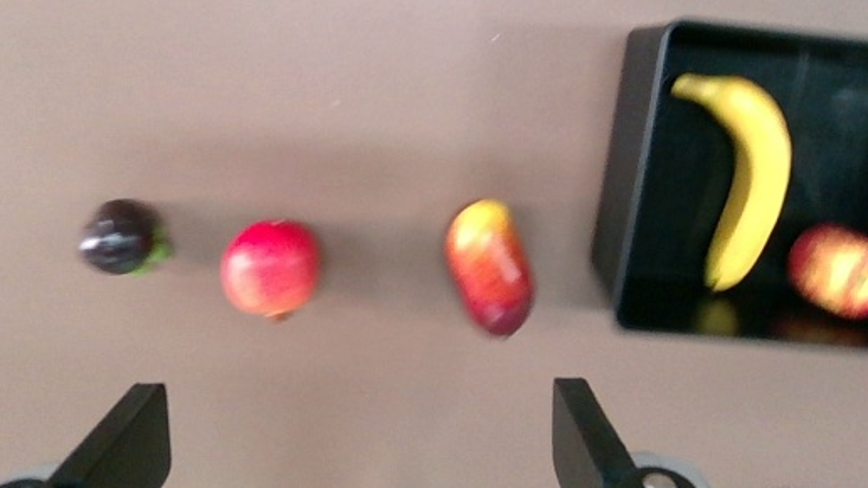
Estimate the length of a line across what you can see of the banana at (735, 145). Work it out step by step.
Real size ≈ 15.8 cm
Edge pixels: (723, 75), (756, 258)
Apparent size = √((756 − 723)² + (258 − 75)²) = 186 px
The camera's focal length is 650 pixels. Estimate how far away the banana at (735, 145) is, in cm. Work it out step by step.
Distance = focal length × real size / apparent size = 650 × 15.8 / 186 = 55.2 cm
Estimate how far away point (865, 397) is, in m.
0.631
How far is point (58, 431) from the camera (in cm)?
62.7
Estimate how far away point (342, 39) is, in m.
0.544
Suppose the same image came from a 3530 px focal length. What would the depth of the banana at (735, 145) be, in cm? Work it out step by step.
Distance = focal length × real size / apparent size = 3530 × 15.8 / 186 = 299.9 cm
